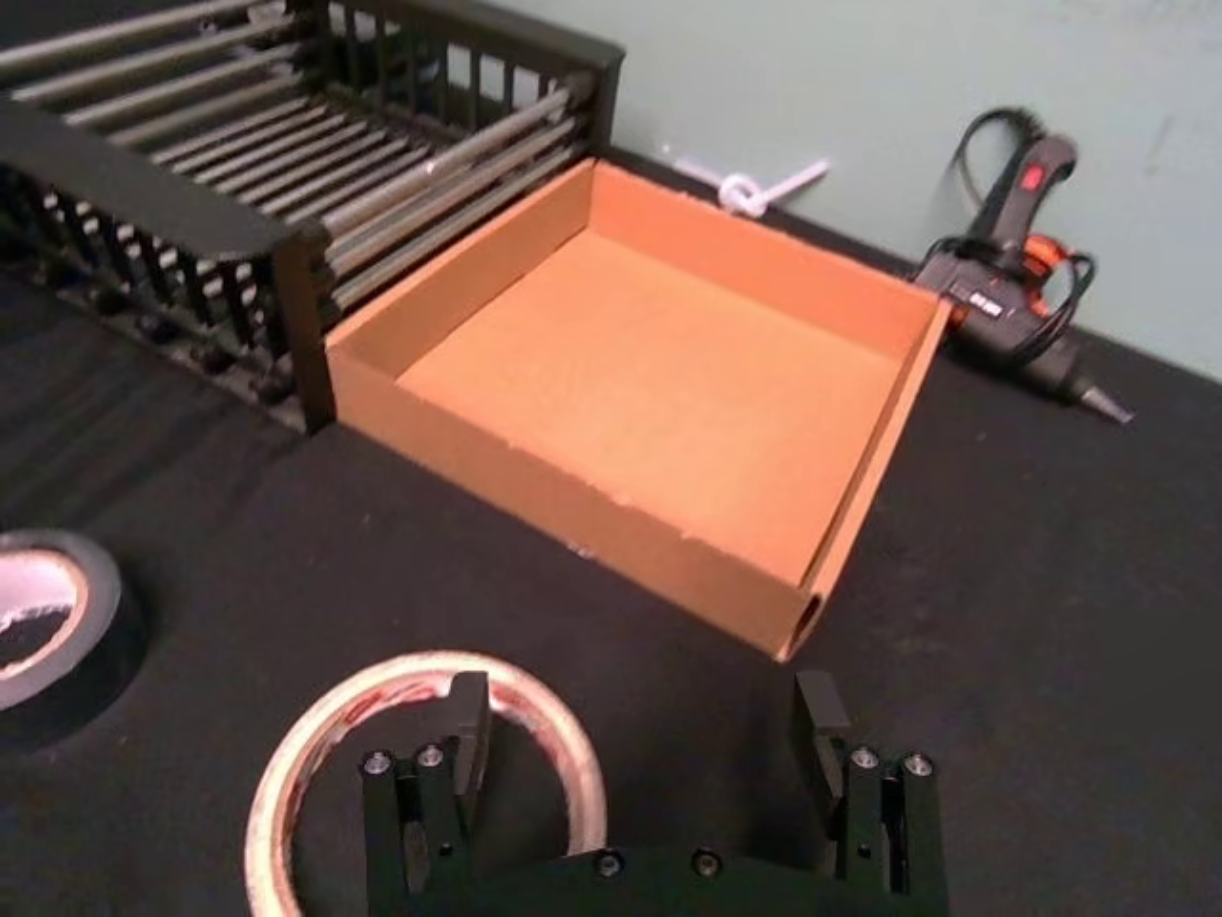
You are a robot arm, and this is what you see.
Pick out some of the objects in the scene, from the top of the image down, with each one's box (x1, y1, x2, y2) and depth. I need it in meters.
- black rack: [0, 0, 622, 430]; 0.402 m
- white plastic clip: [674, 157, 831, 218]; 0.466 m
- orange cardboard box: [328, 160, 945, 659]; 0.337 m
- black tape roll: [0, 529, 145, 751]; 0.201 m
- masking tape roll: [244, 651, 607, 917]; 0.226 m

